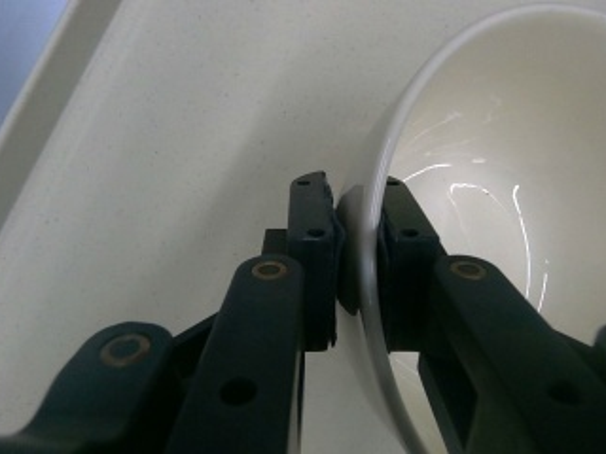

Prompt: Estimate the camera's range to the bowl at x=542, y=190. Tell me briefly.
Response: 14.1 centimetres, roughly.

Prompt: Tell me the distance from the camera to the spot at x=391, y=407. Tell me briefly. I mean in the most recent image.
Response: Approximately 7.8 centimetres.

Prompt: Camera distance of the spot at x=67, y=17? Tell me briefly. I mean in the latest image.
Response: It's about 12.8 centimetres away.

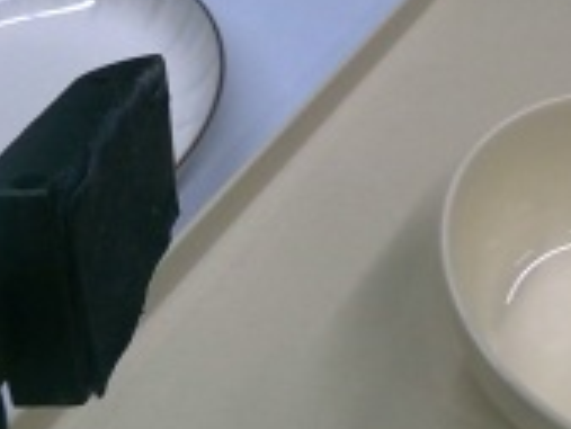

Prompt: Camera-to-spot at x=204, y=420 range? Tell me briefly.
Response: That's 24.7 centimetres.

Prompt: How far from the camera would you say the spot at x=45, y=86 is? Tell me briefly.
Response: About 34.0 centimetres from the camera.

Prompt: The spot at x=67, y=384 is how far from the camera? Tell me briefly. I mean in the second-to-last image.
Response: Close to 5.4 centimetres.

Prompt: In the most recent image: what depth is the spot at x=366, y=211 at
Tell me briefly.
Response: About 28.9 centimetres from the camera.

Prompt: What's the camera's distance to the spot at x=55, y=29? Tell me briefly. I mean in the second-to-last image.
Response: That's 12.8 centimetres.

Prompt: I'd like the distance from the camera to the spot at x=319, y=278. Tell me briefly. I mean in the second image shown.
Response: 27.3 centimetres or so.

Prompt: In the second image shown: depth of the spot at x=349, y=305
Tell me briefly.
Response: It's 26.6 centimetres away.

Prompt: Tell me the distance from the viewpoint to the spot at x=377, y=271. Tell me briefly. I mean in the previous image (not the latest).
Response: Depth: 8.7 centimetres.

